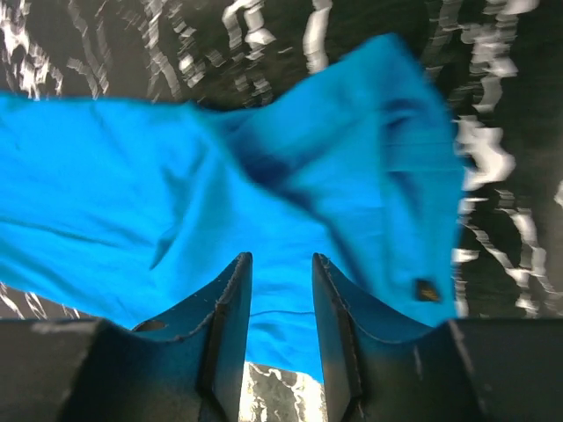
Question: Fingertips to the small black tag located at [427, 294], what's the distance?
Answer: 4.7 inches

